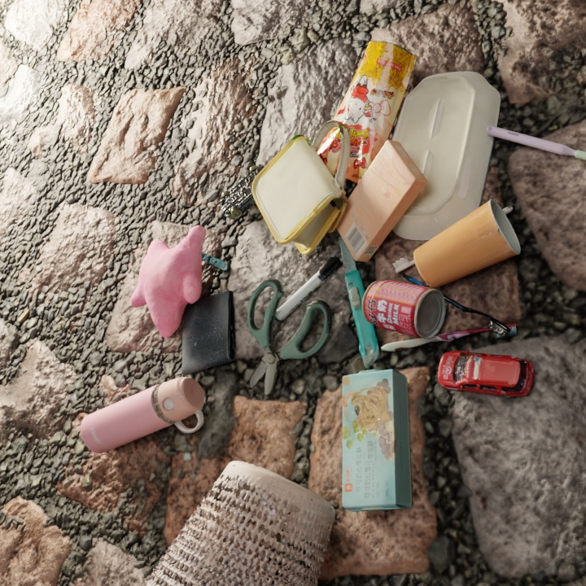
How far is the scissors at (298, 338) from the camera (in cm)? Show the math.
Opposite edges: (268, 279), (268, 395)
Real span across the line of sight ≈ 16.7 cm
Span in the image = 395 - 279 = 116 px
Focal length ≈ 750 px
Depth = focal length * real span / span in the image = 750 * 16.7 / 116 = 108.0 cm
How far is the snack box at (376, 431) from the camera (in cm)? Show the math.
Opposite edges: (376, 370), (376, 510)
Real span across the line of sight ≈ 17.8 cm
Span in the image = 510 - 370 = 140 px
Depth = focal length * real span / span in the image = 750 * 17.8 / 140 = 95.4 cm
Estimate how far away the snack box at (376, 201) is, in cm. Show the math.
Opposite edges: (409, 157), (344, 245)
Real span across the line of sight ≈ 15.4 cm
Span in the image = sqrt((409 - 344)^2 + (245 - 157)^2) = 109 px
Depth = focal length * real span / span in the image = 750 * 15.4 / 109 = 106.0 cm
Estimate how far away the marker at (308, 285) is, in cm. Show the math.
Opposite edges: (275, 318), (339, 258)
Real span across the line of sight ≈ 12.8 cm
Span in the image = sqrt((339 - 275)^2 + (318 - 258)^2) = 88 px
Depth = focal length * real span / span in the image = 750 * 12.8 / 88 = 109.1 cm
